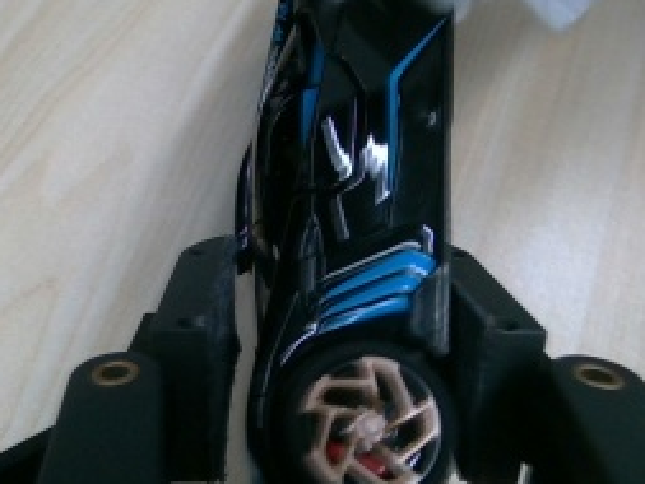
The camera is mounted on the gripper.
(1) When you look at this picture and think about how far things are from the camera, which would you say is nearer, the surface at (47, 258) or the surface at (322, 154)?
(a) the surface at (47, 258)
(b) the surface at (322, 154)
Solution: b
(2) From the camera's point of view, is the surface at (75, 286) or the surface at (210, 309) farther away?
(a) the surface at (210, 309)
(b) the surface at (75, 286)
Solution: b
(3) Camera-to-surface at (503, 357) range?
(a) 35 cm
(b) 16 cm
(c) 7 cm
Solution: c
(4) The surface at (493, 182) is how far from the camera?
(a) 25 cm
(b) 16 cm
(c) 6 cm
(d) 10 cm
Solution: b
